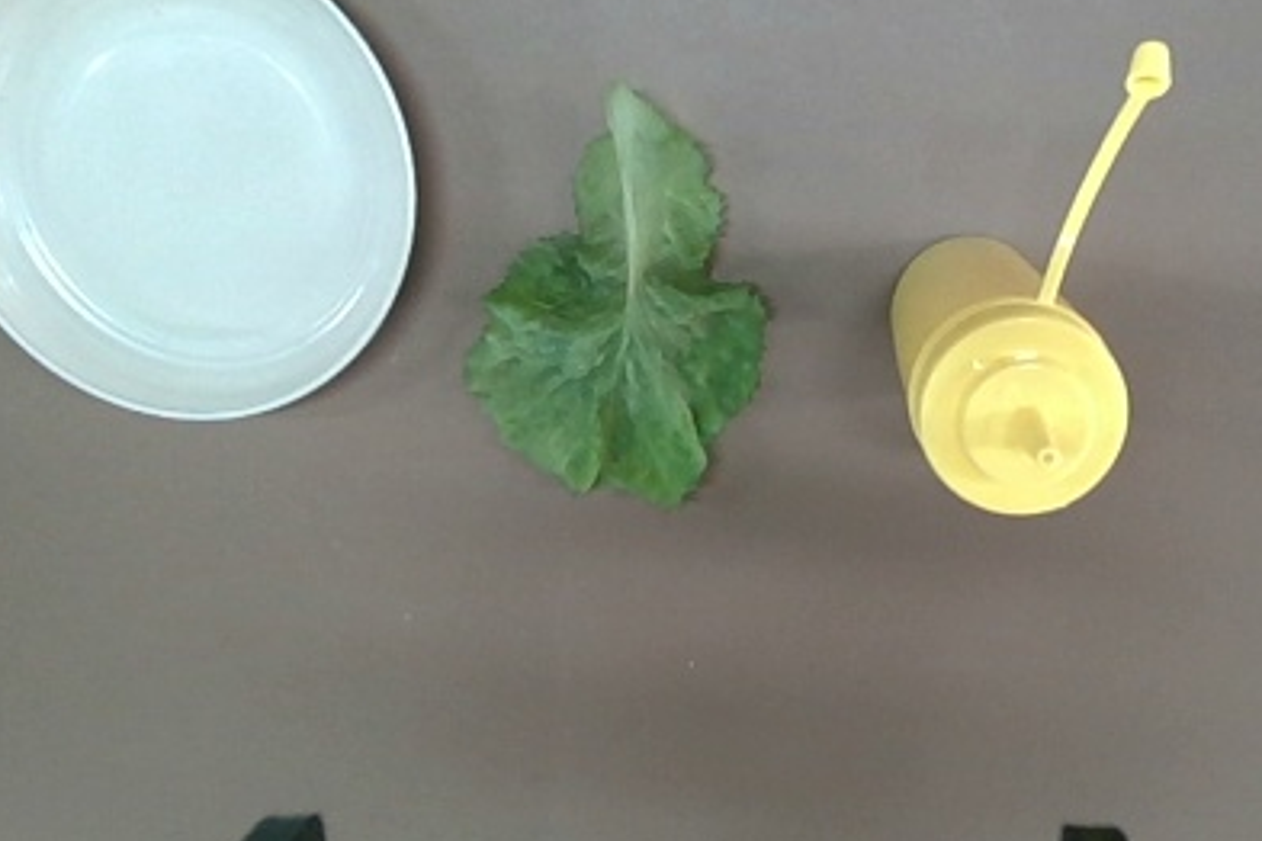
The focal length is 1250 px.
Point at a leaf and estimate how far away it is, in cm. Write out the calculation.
Pixel: (611, 364)
Opposite edges: (544, 468), (715, 192)
Apparent size = sqrt((715 - 544)**2 + (468 - 192)**2) = 325 px
True size ~ 14.0 cm
Distance from the camera = focal length * true size / apparent size = 1250 * 14.0 / 325 = 53.8 cm
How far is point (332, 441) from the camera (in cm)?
55.1
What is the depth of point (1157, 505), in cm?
54.4
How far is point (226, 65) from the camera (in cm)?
50.4
